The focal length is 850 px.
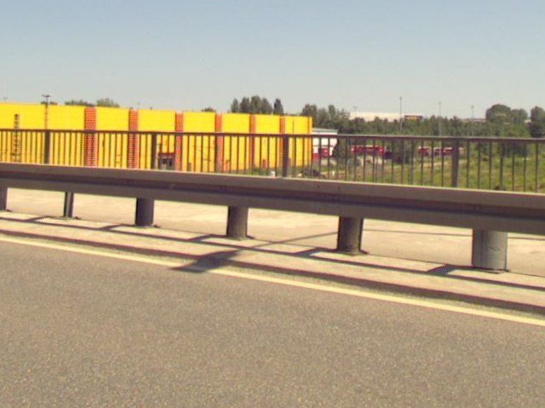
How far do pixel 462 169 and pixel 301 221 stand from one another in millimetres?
2043

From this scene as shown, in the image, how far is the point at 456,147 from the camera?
10012mm

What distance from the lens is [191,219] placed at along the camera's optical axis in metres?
9.79

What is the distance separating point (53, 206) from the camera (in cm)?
1137

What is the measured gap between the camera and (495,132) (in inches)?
388

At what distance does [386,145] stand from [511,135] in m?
1.64

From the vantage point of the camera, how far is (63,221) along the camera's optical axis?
972 centimetres

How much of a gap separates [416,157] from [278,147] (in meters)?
2.00

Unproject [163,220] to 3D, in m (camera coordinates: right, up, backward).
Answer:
(-1.27, -0.17, -9.85)

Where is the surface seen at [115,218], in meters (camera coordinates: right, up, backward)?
(-1.87, -0.16, -10.06)

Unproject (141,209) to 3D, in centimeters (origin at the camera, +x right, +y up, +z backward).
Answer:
(-172, -6, -1104)

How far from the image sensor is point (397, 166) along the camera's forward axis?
10596 mm

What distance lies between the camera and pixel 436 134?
1016cm

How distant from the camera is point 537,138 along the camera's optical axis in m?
9.46

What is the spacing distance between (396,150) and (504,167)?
1.44 meters

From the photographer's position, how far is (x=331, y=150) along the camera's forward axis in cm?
1114

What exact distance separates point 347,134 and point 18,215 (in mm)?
4234
